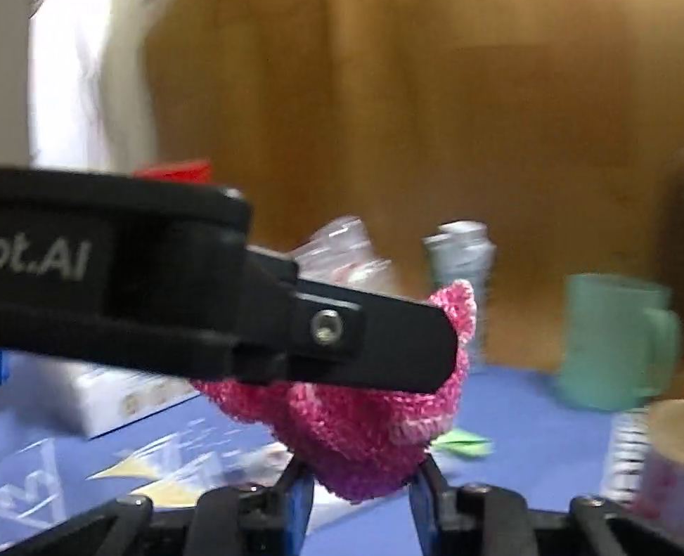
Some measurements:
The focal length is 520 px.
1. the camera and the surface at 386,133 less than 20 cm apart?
No
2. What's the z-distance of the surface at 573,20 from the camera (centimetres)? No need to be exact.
42 cm
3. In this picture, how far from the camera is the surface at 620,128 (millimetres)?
426 mm
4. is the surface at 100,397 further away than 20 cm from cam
Yes
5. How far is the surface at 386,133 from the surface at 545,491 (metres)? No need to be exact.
0.42 m
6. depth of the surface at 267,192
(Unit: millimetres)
678 mm
